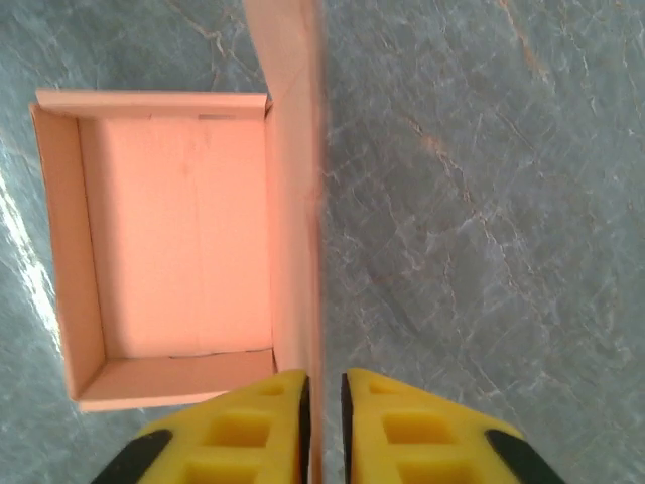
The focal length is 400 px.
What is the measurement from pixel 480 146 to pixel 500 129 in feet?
0.067

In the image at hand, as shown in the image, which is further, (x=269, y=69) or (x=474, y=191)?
(x=474, y=191)

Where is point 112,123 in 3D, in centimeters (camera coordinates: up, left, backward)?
(6.2, 11.5, -21.0)

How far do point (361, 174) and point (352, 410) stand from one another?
0.199 meters

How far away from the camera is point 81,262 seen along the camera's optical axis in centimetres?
20.5

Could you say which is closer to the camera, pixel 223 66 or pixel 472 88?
pixel 223 66

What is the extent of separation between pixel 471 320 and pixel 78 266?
25.7 centimetres

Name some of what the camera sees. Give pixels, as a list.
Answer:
- lid (297,202)

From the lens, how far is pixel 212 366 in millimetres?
230

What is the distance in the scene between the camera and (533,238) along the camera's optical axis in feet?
0.982

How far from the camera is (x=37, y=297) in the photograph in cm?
21.9

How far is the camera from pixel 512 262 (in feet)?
0.973

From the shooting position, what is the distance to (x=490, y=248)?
29.0 centimetres

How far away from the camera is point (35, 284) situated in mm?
218

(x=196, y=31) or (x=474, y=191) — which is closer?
(x=196, y=31)

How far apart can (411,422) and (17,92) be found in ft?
0.823

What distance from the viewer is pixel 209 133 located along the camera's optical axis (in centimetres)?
22.3

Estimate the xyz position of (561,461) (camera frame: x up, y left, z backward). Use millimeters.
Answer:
(-189, -200, -331)
